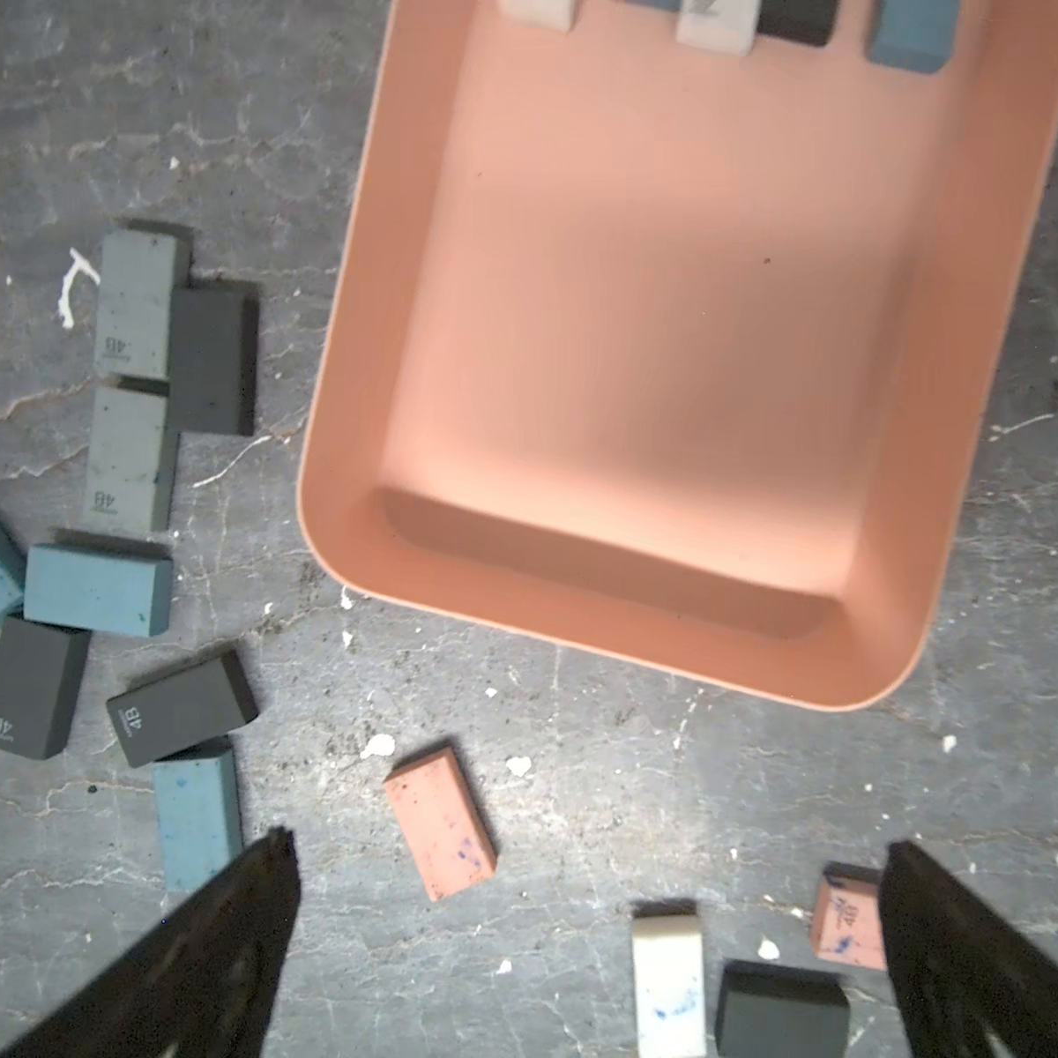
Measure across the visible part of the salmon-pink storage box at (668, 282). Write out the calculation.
Real span ~ 18.8 cm
Endpoints: (354, 202), (995, 366)
Span in pixels = sqrt((995 - 354)**2 + (366 - 202)**2) = 662 px
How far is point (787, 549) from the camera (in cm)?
21.2
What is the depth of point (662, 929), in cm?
21.5
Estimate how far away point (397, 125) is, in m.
0.174
